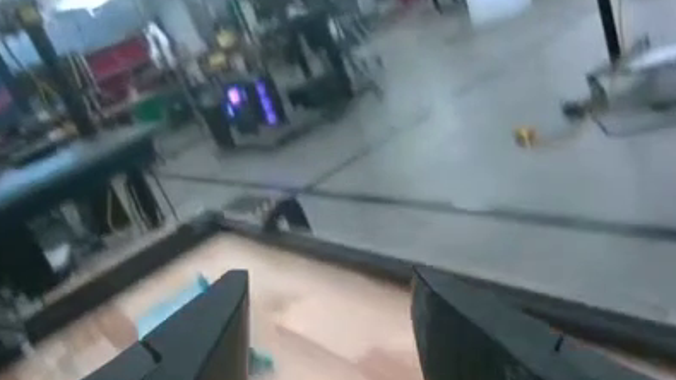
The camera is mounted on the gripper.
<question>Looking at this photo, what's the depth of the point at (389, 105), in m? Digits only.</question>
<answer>4.94</answer>
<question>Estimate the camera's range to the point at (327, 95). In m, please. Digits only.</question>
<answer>5.28</answer>
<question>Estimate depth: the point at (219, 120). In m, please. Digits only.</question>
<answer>5.26</answer>
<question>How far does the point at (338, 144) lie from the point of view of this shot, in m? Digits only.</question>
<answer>4.40</answer>
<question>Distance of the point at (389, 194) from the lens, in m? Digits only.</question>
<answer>3.15</answer>
